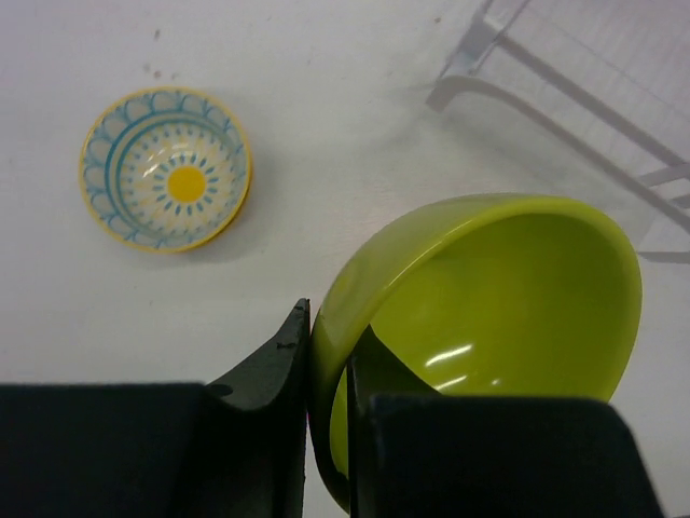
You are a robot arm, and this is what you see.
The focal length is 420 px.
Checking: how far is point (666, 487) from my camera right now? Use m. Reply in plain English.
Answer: The camera is separated from point (666, 487) by 0.396 meters.
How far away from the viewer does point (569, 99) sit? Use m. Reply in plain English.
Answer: Point (569, 99) appears at a camera distance of 0.402 meters.
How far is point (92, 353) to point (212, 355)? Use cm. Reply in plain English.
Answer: Point (92, 353) and point (212, 355) are 10.0 centimeters apart.
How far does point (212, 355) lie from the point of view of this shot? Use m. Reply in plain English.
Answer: Along the camera's viewing axis, point (212, 355) is 0.361 meters out.
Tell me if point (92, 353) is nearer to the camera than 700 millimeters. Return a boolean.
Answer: True
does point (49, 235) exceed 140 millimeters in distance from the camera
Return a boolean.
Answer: True
